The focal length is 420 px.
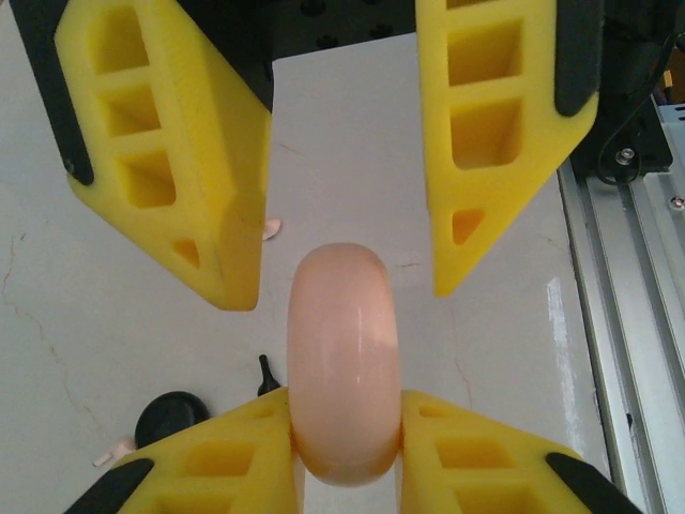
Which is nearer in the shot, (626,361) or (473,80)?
(473,80)

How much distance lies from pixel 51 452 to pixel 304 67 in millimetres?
404

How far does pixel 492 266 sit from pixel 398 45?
26.7 centimetres

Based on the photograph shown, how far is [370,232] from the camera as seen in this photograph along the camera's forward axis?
0.339 metres

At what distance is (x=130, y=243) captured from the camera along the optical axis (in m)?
0.369

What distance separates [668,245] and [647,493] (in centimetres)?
16.6

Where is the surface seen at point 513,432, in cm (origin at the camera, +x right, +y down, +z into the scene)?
(2.8, 2.8, 6.8)

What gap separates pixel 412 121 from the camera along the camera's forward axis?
388mm

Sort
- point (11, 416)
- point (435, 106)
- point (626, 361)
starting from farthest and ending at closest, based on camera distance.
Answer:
point (11, 416), point (626, 361), point (435, 106)

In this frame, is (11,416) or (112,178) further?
(11,416)

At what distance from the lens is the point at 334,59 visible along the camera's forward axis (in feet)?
1.454

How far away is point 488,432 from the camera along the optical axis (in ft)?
0.223

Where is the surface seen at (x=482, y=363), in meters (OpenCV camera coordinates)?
(0.093, 0.072, 0.281)

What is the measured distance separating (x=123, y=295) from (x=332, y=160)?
211mm

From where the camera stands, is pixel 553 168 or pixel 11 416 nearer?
pixel 553 168

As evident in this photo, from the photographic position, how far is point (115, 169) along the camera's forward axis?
75 millimetres

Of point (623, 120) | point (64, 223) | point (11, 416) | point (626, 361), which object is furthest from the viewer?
point (64, 223)

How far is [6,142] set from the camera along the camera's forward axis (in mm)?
458

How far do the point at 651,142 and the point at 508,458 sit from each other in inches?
14.37

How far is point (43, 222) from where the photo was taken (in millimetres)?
396

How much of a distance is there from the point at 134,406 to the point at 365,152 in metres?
0.275

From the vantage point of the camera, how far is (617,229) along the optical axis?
31.0 centimetres

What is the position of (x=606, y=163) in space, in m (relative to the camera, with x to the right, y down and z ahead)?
(0.205, -0.073, 0.325)
